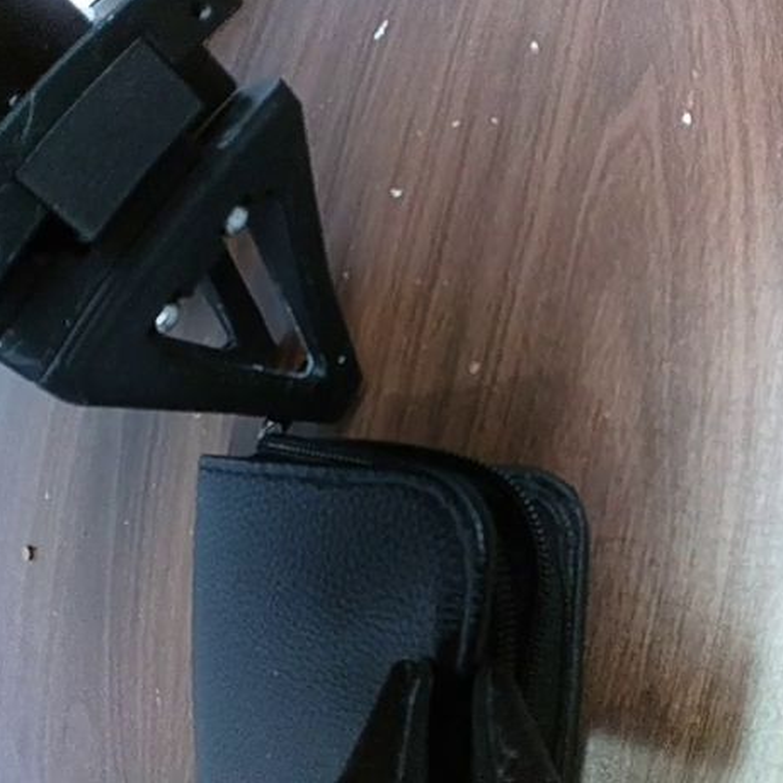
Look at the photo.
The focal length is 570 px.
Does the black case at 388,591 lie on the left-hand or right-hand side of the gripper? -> left
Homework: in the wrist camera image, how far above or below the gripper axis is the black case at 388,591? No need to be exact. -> 12 mm up
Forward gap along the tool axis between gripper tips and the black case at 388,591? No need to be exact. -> 13 mm
